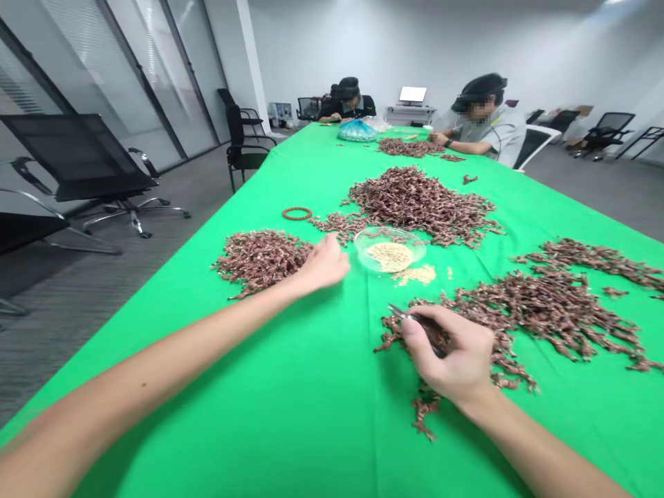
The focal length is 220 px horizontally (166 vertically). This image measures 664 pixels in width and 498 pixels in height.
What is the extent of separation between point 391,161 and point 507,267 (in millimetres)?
913

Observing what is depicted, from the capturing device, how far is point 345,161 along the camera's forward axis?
1.042 meters

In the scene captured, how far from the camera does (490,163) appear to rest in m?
1.128

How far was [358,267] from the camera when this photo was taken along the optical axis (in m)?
0.445

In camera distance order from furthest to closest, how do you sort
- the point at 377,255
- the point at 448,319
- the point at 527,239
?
the point at 527,239 > the point at 377,255 > the point at 448,319

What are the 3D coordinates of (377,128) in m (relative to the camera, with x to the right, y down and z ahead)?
(0.364, -1.256, 1.693)

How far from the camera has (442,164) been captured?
1.080 meters

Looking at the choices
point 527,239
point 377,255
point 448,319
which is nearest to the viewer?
point 448,319

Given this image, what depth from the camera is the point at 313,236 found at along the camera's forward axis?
1.737 feet

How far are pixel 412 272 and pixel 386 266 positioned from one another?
0.057 metres

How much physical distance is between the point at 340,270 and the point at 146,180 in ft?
6.679

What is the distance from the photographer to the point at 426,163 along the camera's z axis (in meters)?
1.104

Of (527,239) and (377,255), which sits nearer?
(377,255)

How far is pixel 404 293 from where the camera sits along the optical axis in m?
0.393

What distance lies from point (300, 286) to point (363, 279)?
0.539ft

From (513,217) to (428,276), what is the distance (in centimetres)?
46.5

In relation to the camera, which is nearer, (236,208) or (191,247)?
(191,247)

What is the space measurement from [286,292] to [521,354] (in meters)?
0.357

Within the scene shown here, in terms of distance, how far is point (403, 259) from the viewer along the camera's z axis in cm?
44.3

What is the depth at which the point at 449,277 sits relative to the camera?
433 millimetres

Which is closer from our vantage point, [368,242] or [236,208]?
[368,242]

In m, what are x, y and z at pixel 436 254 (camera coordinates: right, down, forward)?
(0.241, 0.017, 0.493)

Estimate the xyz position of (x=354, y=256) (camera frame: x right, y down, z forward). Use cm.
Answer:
(4.9, 2.1, 46.9)
